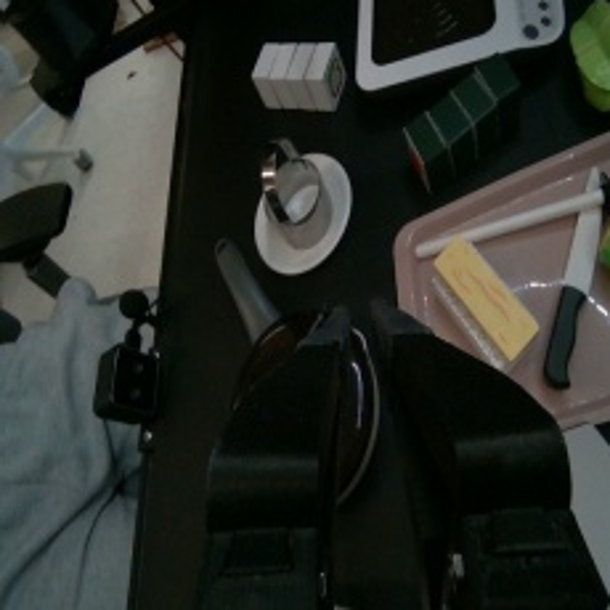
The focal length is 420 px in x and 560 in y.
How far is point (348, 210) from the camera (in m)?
0.371
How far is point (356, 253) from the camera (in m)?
0.362
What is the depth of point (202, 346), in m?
0.387
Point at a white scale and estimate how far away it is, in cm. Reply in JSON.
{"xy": [457, 3], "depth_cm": 38.1}
